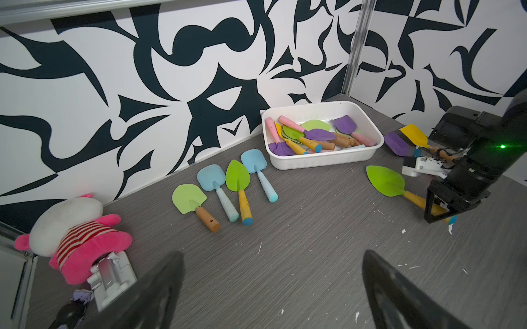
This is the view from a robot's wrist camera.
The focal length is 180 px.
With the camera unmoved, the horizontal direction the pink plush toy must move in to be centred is right.
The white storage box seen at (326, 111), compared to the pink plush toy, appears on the right side in the image.
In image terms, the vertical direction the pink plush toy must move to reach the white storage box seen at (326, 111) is up.
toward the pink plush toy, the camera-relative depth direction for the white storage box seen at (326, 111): closer
